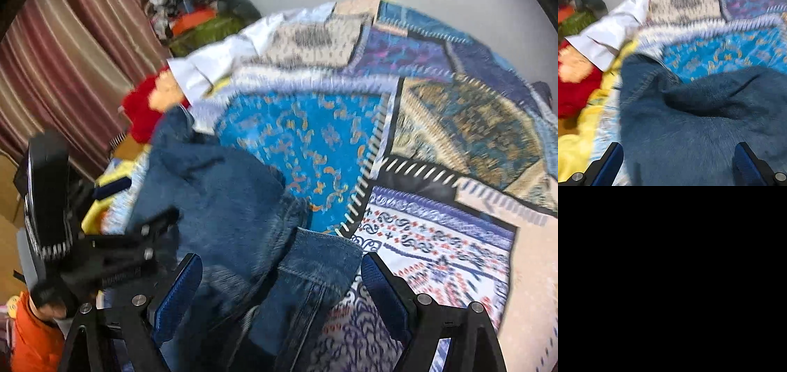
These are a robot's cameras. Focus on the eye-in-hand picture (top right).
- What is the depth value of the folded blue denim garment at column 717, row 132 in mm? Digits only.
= 129
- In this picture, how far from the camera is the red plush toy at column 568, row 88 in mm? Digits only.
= 339
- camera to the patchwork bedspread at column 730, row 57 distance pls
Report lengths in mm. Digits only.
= 266
